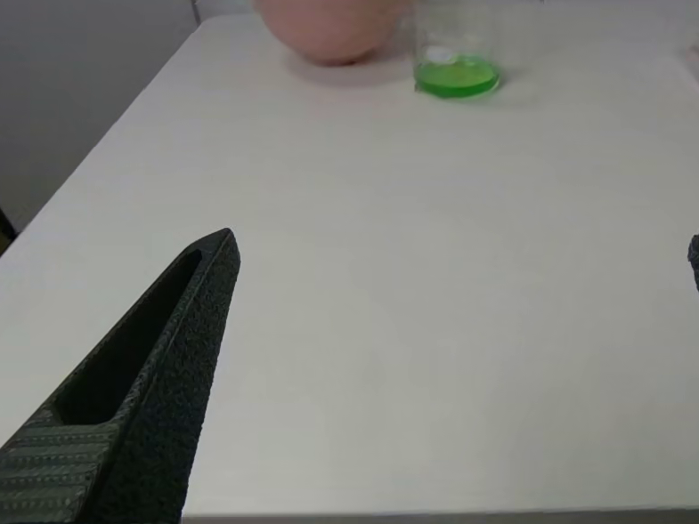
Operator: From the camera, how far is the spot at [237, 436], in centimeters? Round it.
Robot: Roughly 26 centimeters
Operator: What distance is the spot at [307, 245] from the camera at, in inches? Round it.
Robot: Roughly 14 inches
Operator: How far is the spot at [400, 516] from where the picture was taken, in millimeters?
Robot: Roughly 225 millimeters
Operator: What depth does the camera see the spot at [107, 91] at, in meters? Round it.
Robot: Roughly 0.81 meters
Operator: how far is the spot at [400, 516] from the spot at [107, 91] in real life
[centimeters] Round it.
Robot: Roughly 75 centimeters
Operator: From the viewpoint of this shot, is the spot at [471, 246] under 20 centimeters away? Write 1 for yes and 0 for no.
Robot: 0
